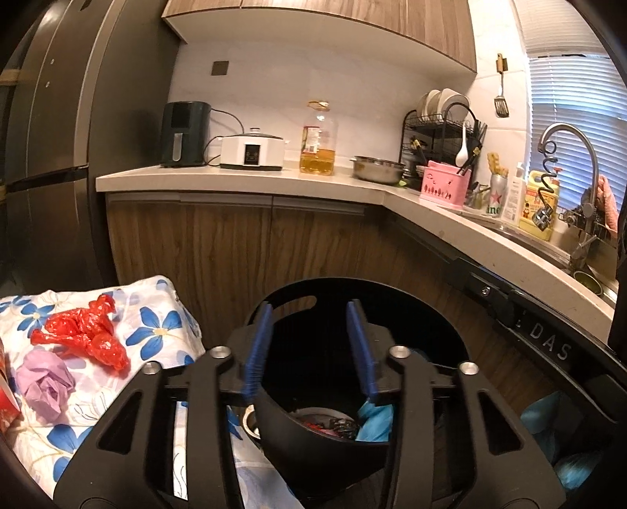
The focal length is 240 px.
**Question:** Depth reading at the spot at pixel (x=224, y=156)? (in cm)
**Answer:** around 87.1 centimetres

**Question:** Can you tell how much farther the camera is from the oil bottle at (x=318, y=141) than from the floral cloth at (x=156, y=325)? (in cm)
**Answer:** around 68.2 centimetres

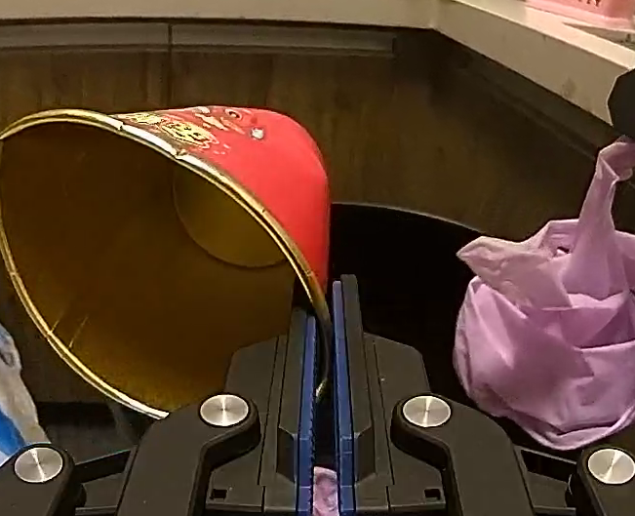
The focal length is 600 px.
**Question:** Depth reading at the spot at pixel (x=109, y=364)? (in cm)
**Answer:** around 15.3 centimetres

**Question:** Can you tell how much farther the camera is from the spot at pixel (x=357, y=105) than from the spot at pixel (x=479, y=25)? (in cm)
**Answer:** around 18.4 centimetres

